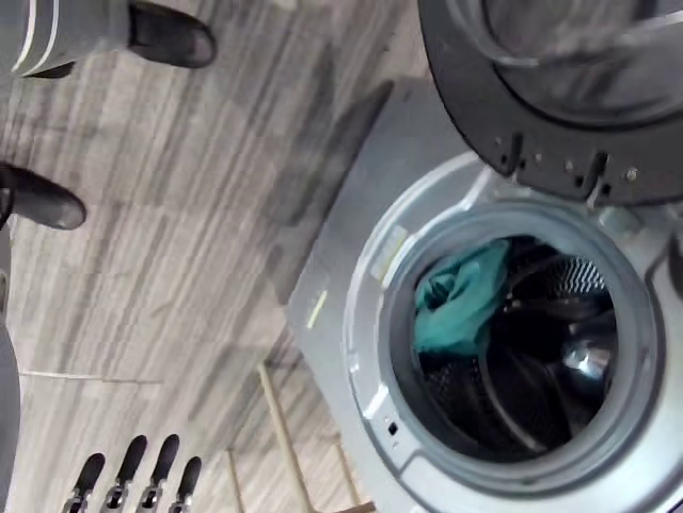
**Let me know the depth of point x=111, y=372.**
Roughly 87.3 cm.

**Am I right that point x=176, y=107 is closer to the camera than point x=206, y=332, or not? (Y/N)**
Y.

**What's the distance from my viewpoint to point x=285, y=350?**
Roughly 104.2 cm.

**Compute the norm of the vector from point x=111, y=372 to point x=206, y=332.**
Roughly 26.1 cm.

